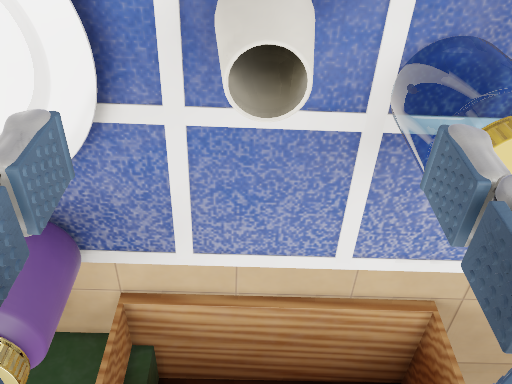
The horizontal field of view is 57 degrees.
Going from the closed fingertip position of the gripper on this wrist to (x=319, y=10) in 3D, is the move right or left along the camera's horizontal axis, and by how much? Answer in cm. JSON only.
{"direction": "right", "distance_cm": 4.2}

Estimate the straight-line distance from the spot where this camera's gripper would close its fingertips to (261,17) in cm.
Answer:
7.7

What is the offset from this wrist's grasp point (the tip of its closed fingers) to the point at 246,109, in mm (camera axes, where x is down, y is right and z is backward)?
(-22, -2, -60)

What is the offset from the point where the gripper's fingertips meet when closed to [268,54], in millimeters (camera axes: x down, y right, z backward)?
(-66, 9, -131)

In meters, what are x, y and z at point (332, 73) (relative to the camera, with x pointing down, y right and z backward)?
(-0.082, 0.053, -0.324)

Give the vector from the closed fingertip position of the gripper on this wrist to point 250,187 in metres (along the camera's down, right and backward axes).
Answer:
(0.009, -0.003, -0.247)

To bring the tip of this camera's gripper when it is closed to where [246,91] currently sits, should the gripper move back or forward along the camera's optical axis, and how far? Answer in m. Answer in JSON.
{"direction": "forward", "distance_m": 0.079}

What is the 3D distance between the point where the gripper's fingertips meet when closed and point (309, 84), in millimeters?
61

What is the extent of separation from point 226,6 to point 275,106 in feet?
0.177

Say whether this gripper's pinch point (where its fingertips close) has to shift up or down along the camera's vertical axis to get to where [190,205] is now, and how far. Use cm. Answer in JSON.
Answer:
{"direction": "down", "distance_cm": 2.4}

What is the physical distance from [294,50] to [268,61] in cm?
8.7

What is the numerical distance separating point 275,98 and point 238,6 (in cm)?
4.3

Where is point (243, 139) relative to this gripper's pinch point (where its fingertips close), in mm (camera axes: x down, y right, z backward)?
(-27, -8, -218)

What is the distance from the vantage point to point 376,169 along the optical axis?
37.5 cm

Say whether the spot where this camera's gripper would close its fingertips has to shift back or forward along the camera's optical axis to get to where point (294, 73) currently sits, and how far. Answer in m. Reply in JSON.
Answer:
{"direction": "forward", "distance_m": 0.091}

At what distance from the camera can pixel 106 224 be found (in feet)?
1.349

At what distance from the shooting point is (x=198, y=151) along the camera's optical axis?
1.194 ft

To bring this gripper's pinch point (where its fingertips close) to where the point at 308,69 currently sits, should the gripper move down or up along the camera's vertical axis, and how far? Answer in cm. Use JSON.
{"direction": "up", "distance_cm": 3.5}

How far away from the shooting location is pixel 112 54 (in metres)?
0.315

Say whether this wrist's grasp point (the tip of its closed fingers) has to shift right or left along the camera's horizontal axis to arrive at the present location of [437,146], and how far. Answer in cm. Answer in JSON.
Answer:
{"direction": "right", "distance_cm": 5.4}
